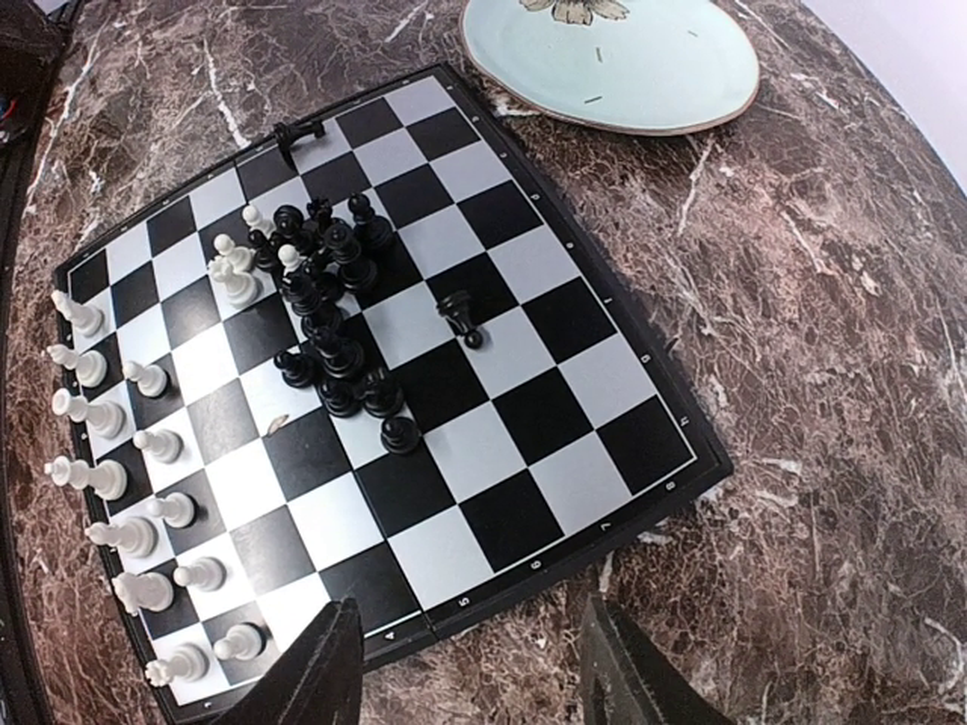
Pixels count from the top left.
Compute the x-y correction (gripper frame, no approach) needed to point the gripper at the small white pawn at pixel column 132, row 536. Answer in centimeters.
Shift 15.0 centimeters left and 6.3 centimeters down.

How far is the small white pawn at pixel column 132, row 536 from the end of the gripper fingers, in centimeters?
17.9 centimeters.

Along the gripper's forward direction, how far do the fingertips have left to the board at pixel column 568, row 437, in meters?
It's 0.111 meters.

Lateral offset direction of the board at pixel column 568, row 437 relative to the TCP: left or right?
Right, I think.

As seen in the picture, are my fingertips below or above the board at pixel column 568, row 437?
In the picture, the fingertips are below the board at pixel column 568, row 437.

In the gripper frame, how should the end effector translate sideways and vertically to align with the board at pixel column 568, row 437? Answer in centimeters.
Move 3.9 centimeters right and 2.8 centimeters down.

